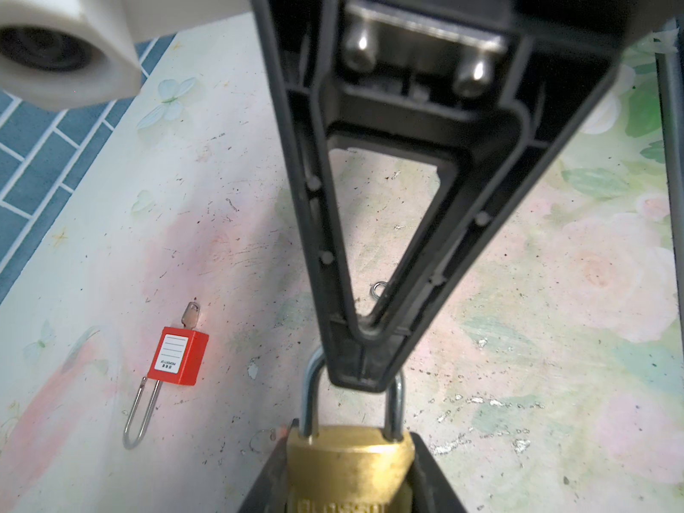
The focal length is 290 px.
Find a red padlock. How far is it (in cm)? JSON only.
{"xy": [180, 351], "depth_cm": 26.3}
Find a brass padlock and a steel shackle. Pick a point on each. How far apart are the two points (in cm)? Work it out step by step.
Brass padlock: at (348, 464), depth ~ 7.7 cm
Steel shackle: at (393, 408), depth ~ 8.1 cm
Gap in the image plane ~ 1.7 cm
Depth gap = 8.1 - 7.7 = 0.4 cm
Total distance = sqrt(gap in the image plane**2 + depth gap**2) = sqrt(1.7**2 + 0.4**2) = 1.7 cm
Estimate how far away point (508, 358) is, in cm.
21.4
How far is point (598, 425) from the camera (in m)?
0.188
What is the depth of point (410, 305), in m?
0.067
